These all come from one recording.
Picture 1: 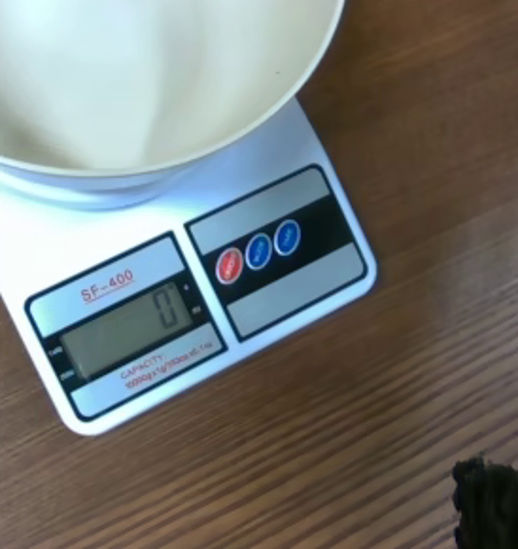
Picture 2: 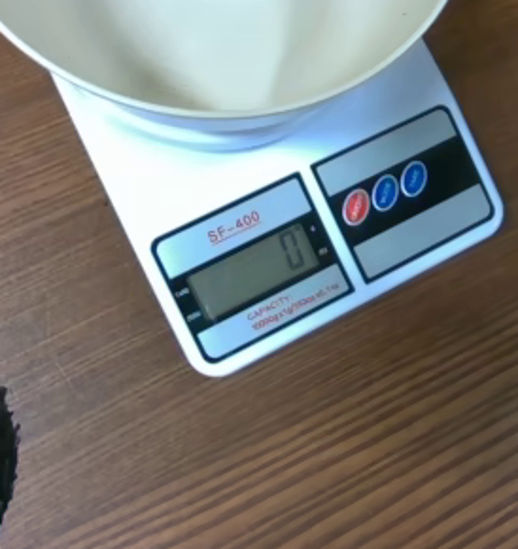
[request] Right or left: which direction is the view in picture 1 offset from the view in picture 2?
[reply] right
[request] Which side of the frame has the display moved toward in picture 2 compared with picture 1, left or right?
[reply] right
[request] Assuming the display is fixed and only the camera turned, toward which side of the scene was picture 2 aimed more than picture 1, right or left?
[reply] left
